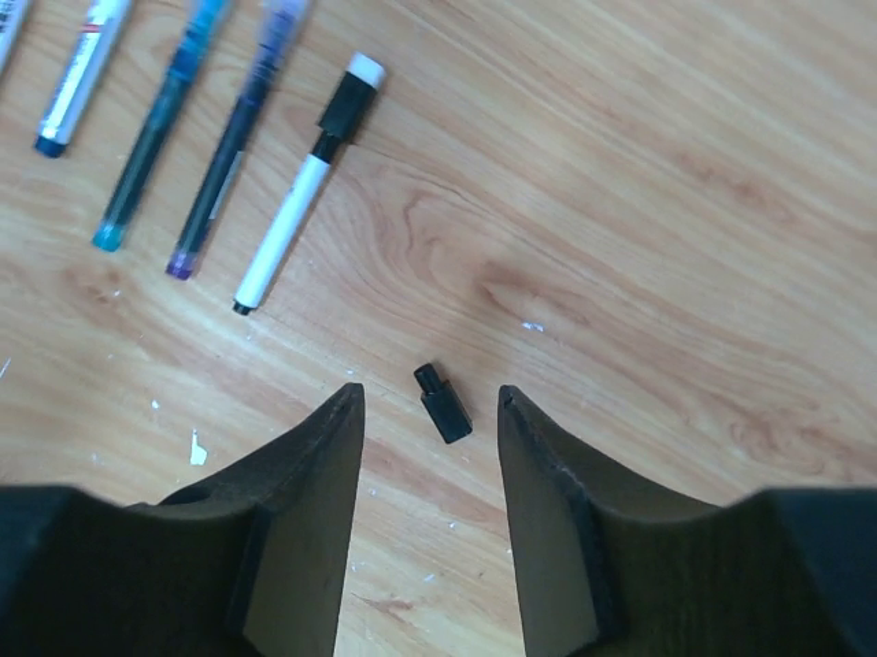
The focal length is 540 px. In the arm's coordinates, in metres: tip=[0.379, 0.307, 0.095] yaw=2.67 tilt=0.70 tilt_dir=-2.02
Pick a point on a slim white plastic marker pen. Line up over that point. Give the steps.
Slim white plastic marker pen: at (348, 106)
Where the gripper would land: (422, 340)
Gap right in the picture ≈ -0.027 m
Gap up in the picture ≈ 0.093 m
Picture right, in the arm's axes = (cos(yaw), sin(yaw)) = (cos(2.67), sin(2.67)) = (-0.891, 0.454)
Picture up, in the arm's axes = (-sin(yaw), cos(yaw)) = (-0.454, -0.891)
Move = gap right * picture right + gap up * picture up = -0.027 * (-0.891, 0.454) + 0.093 * (-0.454, -0.891) = (-0.018, -0.095) m
New position = tip + move = (0.379, 0.307) + (-0.018, -0.095) = (0.361, 0.212) m
Length of the move = sqrt((-0.018)^2 + (-0.095)^2) = 0.097 m
Lined up already (within 0.02 m)? 0.097 >= 0.02, so no
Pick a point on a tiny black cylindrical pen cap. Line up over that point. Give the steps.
Tiny black cylindrical pen cap: at (443, 404)
Where the gripper would land: (422, 340)
Gap right in the picture ≈ 0.008 m
Gap up in the picture ≈ -0.025 m
Picture right, in the arm's axes = (cos(yaw), sin(yaw)) = (cos(2.67), sin(2.67)) = (-0.891, 0.454)
Picture up, in the arm's axes = (-sin(yaw), cos(yaw)) = (-0.454, -0.891)
Move = gap right * picture right + gap up * picture up = 0.008 * (-0.891, 0.454) + (-0.025) * (-0.454, -0.891) = (0.004, 0.026) m
New position = tip + move = (0.379, 0.307) + (0.004, 0.026) = (0.383, 0.333) m
Length of the move = sqrt(0.004^2 + 0.026^2) = 0.026 m
Lined up already (within 0.02 m)? 0.026 >= 0.02, so no
